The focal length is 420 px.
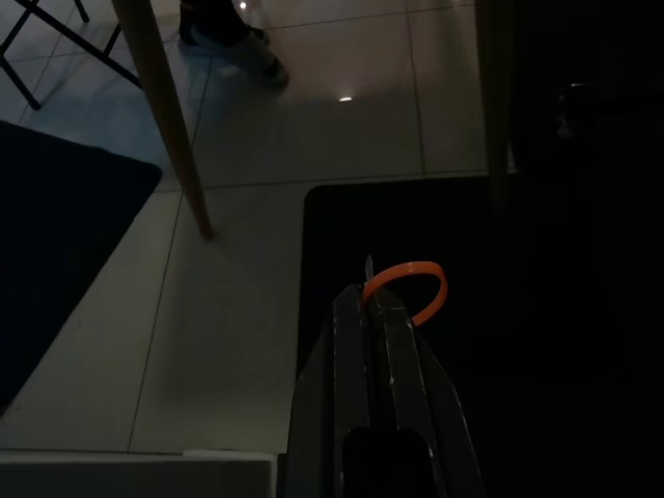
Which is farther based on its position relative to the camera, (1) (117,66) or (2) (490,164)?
(1) (117,66)

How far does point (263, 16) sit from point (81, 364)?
3.544 ft

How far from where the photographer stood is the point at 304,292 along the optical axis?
2.765 ft

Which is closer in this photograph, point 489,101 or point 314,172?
point 489,101

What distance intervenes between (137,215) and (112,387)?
1.293ft

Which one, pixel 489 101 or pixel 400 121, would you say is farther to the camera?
pixel 400 121

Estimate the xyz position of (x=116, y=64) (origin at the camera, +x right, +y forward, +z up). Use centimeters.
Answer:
(-56.2, 107.1, 46.7)

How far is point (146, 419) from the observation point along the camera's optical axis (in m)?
0.788

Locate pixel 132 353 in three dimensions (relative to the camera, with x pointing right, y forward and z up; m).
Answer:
(-0.412, 0.848, -0.211)

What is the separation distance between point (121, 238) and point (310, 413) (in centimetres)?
103.3

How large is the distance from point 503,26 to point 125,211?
881 millimetres

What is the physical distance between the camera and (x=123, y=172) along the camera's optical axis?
3.509ft

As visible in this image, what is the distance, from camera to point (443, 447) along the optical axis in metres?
0.064

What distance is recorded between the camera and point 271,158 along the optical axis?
3.330 ft

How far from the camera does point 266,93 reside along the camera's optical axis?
1.126 metres

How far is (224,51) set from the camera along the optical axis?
1077 mm

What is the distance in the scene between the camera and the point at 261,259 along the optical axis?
2.943ft

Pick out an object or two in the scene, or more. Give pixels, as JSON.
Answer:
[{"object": "orange ring", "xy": [417, 293]}]
